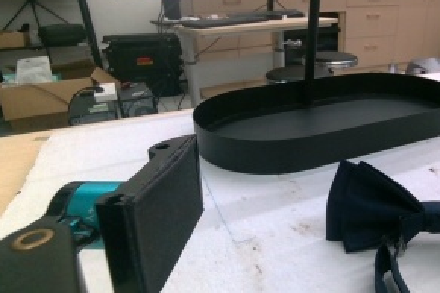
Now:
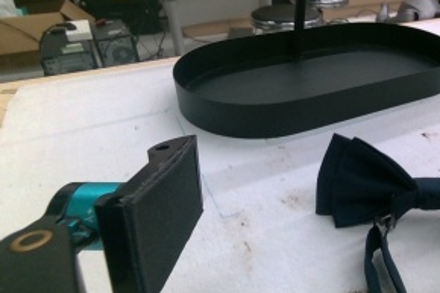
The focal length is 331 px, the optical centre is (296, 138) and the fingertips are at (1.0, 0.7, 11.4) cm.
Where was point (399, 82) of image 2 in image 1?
[405, 122]
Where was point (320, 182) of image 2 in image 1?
[329, 207]
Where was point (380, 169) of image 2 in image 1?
[387, 192]
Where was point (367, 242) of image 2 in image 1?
[377, 261]
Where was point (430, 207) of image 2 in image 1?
[438, 229]
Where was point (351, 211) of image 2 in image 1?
[360, 235]
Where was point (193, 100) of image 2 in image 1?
[210, 139]
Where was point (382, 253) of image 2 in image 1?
[392, 275]
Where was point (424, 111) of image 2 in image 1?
[430, 149]
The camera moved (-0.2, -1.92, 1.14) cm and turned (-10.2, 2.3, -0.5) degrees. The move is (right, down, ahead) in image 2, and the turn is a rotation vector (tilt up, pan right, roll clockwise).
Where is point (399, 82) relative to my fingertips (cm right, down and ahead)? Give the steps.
Match in image 1: (405, 122)
Lens distortion: small
Without the rotation = (405, 122) rotated by (10.2, -2.3, 0.5) degrees = (393, 63)
Parallax in y = 63 − 82 = -19 px
Pixels from centre = 63 − 138 = -75 px
Depth = (focal length × move down − pixels from centre × move ahead) ÷ parallax = (331 × (-1.92) − (-75) × 1.14) ÷ (-19) = (-635.52 − (-85.5)) ÷ (-19) = -550.02 ÷ (-19) = 28.9 cm
Right of the camera = (x − centre x) × depth ÷ focal length = (399 − 296) × 28.9 ÷ 331 = 9.0 cm
Down from the camera = (y − centre y) × depth ÷ focal length = (82 − 138) × 28.9 ÷ 331 = -4.9 cm
Offset = (right, down, depth) − fingertips = (9.0, -4.9, 28.9) − (1.0, 0.7, 11.4) = (8.0, -5.6, 17.5) cm
Would the fingertips close on that exact spot? no
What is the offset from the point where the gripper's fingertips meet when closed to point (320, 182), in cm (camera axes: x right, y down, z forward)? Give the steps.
Match in image 1: (329, 207)
Lens distortion: small
Without the rotation = (329, 207) rotated by (10.2, -2.3, 0.5) degrees = (315, 147)
Parallax in y = 147 − 182 = -35 px
Pixels from centre = 147 − 138 = 9 px
Depth = (focal length × move down − pixels from centre × move ahead) ÷ parallax = (331 × (-1.92) − 9 × 1.14) ÷ (-35) = (-635.52 − 10.26) ÷ (-35) = -645.78 ÷ (-35) = 18.5 cm
Right of the camera = (x − centre x) × depth ÷ focal length = (320 − 296) × 18.5 ÷ 331 = 1.3 cm
Down from the camera = (y − centre y) × depth ÷ focal length = (182 − 138) × 18.5 ÷ 331 = 2.5 cm
Offset = (right, down, depth) − fingertips = (1.3, 2.5, 18.5) − (1.0, 0.7, 11.4) = (0.3, 1.8, 7.1) cm
Would the fingertips close on that exact spot? no
